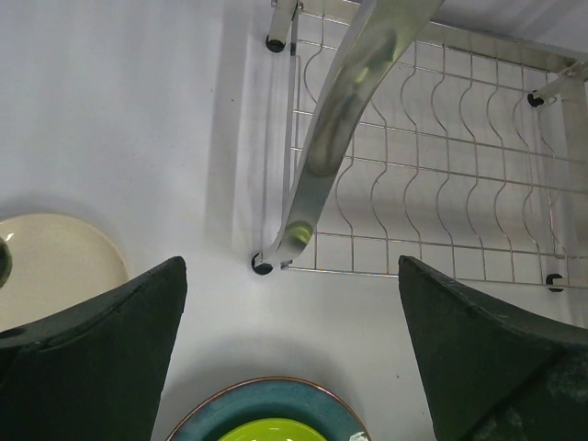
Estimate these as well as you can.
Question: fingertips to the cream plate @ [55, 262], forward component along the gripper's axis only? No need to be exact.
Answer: 10 cm

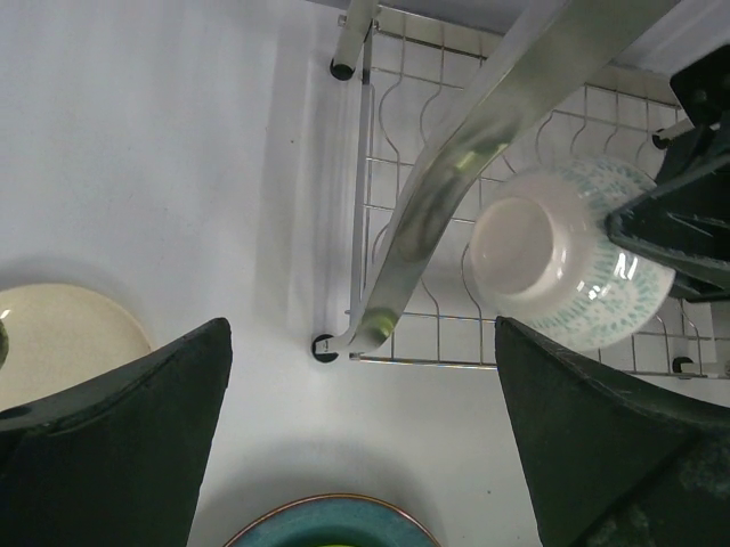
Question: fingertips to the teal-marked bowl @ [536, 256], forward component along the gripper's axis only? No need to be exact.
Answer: 6 cm

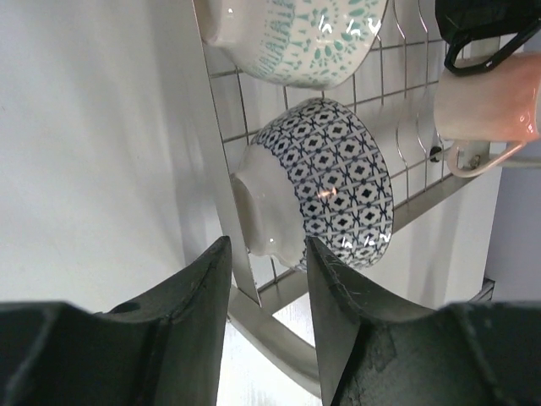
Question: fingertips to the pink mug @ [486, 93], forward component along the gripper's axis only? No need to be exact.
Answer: 20 cm

